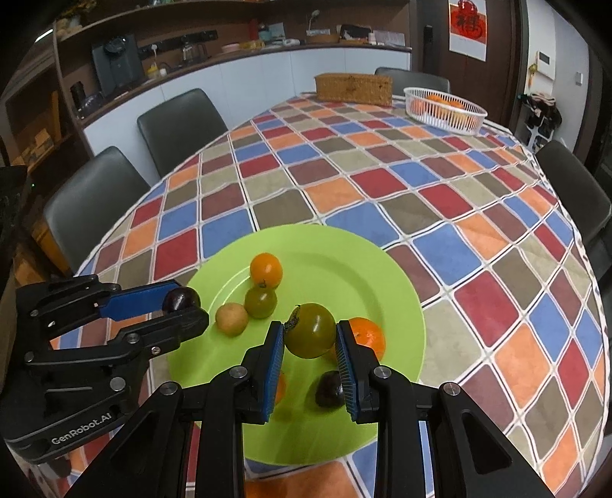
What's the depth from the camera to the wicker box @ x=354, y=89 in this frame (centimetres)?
59.1 cm
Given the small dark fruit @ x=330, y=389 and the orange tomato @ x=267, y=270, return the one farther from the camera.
The orange tomato
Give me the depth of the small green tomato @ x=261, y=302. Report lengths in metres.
0.190 m
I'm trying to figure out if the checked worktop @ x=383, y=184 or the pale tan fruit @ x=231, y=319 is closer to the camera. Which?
The pale tan fruit
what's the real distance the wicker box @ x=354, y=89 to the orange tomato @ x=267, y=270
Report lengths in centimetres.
70.5 cm
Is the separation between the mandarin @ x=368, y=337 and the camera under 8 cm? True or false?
False
